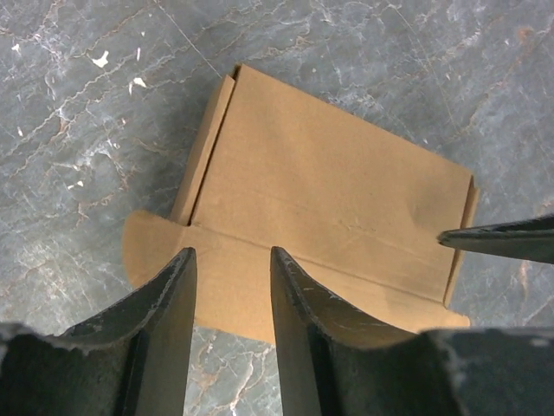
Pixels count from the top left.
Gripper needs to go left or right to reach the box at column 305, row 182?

Right

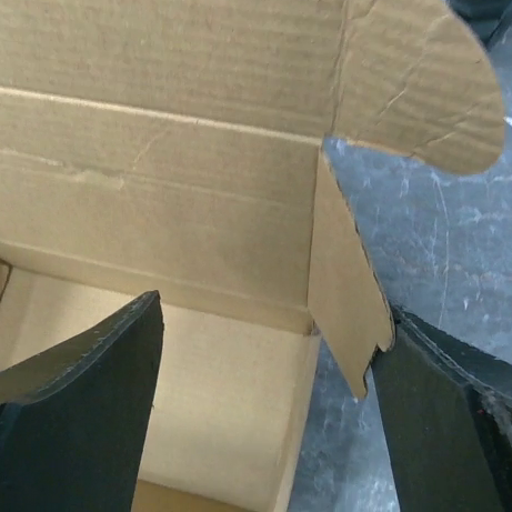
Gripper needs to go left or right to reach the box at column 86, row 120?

Left

